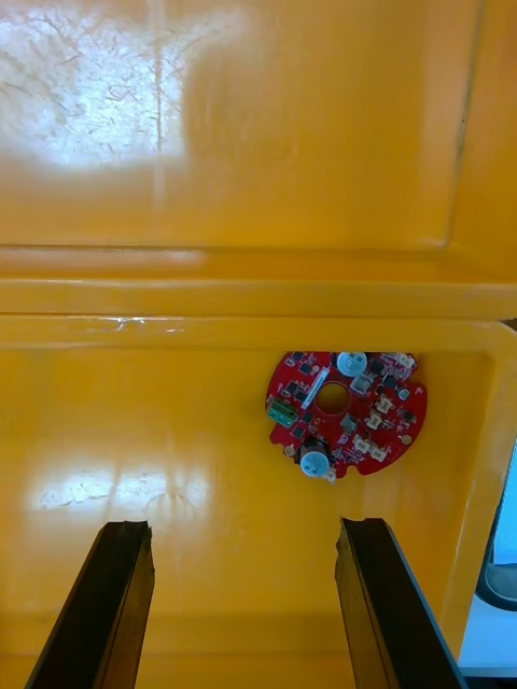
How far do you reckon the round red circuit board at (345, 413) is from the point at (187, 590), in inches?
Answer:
Approx. 7 in
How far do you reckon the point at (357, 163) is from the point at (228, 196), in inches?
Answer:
Approx. 3 in
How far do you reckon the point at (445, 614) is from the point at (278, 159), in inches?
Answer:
Approx. 10 in
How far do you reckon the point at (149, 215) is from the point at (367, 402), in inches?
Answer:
Approx. 6 in
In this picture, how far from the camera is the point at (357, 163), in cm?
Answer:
Approx. 21 cm
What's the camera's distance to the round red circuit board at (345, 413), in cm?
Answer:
Approx. 25 cm
